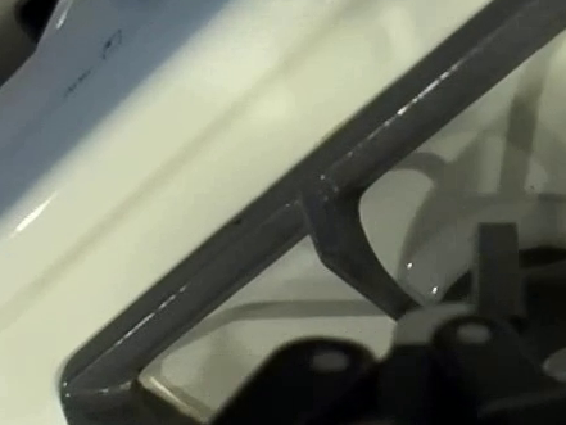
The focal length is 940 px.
From the camera, how far is the surface at x=154, y=191? Tell me briefly.
28.9 cm from the camera.
is the surface at x=367, y=199 more distant from the lens than the surface at x=240, y=4
True or false?
True.
Which is farther from the spot the photo was taken from, the surface at x=207, y=190 or the surface at x=272, y=393? Tell me briefly.
The more distant is the surface at x=207, y=190.
How much distance lies between the surface at x=272, y=393 and the surface at x=367, y=199, point to point? Tell me briefly.
I get 20.1 cm.
